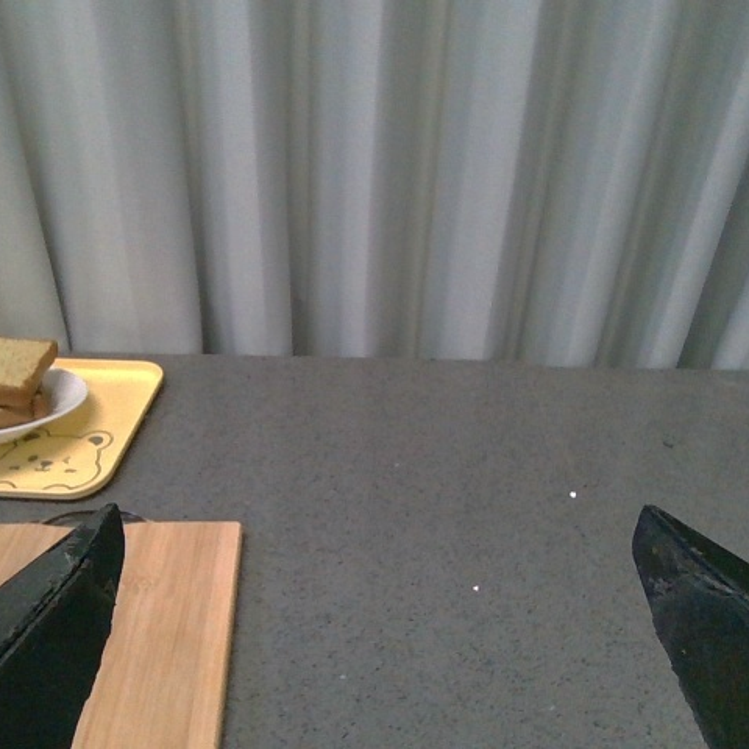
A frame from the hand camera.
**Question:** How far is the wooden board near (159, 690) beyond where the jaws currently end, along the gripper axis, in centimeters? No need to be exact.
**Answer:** 14

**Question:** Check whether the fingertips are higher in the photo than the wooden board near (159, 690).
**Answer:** yes

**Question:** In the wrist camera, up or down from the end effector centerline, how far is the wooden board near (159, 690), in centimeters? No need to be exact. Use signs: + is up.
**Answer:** -26

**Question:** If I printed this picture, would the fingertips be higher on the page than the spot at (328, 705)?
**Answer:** yes

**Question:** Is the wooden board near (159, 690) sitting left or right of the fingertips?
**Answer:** left

